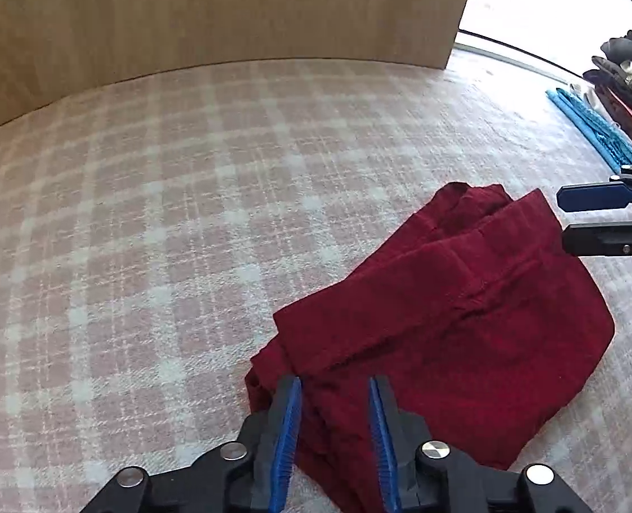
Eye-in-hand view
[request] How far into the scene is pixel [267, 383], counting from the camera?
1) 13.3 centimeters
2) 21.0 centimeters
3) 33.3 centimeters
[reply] 1
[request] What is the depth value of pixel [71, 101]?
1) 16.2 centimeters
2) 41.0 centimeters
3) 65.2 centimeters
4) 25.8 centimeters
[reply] 4
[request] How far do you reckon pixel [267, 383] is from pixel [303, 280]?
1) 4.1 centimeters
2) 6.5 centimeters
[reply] 2
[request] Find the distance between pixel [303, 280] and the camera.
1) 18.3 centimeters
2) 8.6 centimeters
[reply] 1
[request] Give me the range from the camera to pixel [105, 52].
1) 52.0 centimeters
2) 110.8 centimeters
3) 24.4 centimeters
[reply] 3
